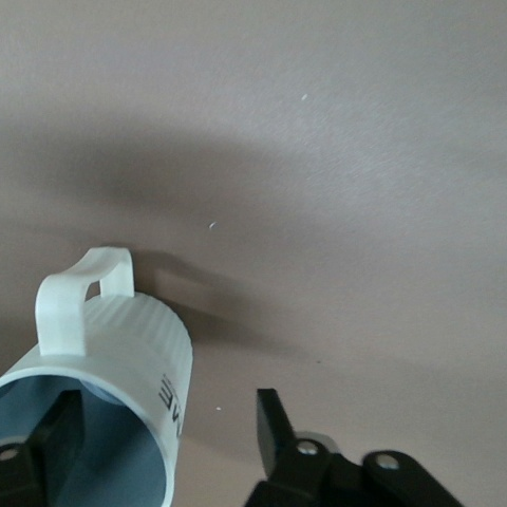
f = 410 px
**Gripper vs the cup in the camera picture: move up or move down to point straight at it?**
up

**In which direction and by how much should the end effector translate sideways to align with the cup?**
left: 22 mm

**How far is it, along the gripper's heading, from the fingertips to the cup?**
6 mm

